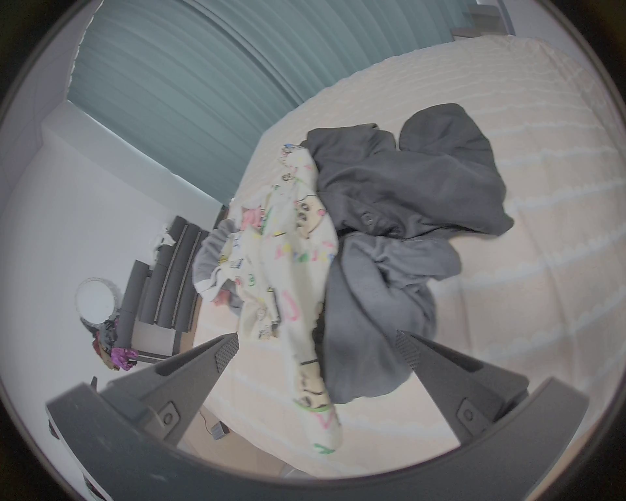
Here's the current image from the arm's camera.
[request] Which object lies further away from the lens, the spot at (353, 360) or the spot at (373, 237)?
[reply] the spot at (373, 237)
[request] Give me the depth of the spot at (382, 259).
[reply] 15.5 centimetres
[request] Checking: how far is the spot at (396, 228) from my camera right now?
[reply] 17.4 centimetres
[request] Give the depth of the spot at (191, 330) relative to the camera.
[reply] 142.8 centimetres
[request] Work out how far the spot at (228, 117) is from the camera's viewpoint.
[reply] 114.8 centimetres
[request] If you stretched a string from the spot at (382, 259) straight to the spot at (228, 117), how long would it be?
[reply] 174.0 centimetres
